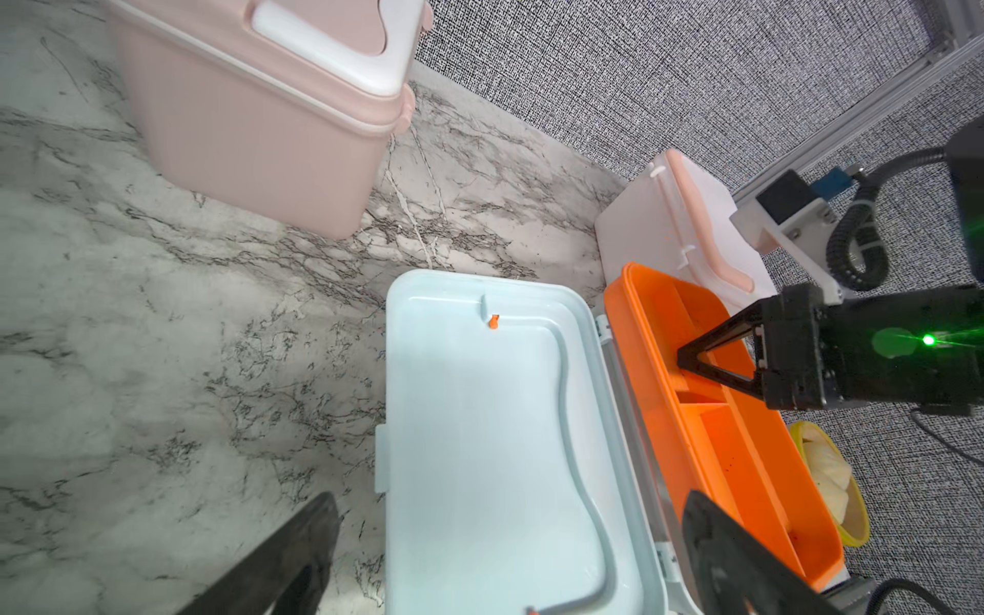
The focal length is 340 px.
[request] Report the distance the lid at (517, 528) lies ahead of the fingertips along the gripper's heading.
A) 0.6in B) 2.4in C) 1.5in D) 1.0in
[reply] B) 2.4in
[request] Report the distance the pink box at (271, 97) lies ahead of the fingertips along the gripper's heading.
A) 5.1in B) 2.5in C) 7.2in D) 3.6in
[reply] C) 7.2in
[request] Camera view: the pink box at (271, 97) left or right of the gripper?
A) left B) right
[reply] A) left
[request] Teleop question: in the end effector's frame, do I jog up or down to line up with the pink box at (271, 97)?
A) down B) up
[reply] B) up
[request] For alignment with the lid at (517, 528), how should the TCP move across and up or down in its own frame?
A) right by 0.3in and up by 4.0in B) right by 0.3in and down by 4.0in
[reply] B) right by 0.3in and down by 4.0in
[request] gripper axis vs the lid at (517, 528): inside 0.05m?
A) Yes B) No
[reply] B) No
